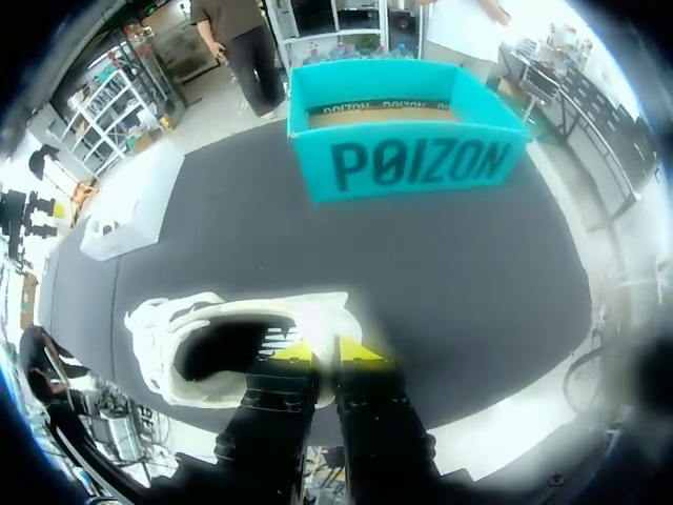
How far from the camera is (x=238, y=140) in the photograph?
19.85 inches

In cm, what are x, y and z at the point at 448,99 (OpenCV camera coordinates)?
(31.4, -41.4, 41.8)

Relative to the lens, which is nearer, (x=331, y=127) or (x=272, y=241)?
(x=331, y=127)

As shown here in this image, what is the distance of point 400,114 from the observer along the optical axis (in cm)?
45.0

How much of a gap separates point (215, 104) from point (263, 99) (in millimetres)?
1276

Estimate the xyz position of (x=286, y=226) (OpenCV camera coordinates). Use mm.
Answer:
(-75, -50, 378)

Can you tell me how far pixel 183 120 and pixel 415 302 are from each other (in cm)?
360.1

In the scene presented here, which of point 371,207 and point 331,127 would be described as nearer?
point 331,127

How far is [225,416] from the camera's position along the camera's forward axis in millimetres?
270

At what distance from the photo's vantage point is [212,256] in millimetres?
379

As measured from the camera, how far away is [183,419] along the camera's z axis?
0.884 ft

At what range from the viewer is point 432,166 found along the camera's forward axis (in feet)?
1.008

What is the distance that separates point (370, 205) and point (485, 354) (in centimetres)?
31.5

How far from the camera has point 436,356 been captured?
271mm

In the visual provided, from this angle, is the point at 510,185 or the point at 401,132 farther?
the point at 510,185

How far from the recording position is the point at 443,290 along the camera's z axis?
30.3cm

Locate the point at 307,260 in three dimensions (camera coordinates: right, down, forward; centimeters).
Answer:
(-3.5, 0.8, 35.0)

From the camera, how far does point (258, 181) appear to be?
1.409 feet

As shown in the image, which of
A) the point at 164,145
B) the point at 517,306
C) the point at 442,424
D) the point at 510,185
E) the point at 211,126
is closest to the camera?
the point at 442,424

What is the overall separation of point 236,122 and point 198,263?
217.3 centimetres

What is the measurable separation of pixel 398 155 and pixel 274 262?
0.254 m

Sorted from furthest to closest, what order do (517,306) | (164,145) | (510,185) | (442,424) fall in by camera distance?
(164,145) → (510,185) → (517,306) → (442,424)

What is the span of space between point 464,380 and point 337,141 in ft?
1.264
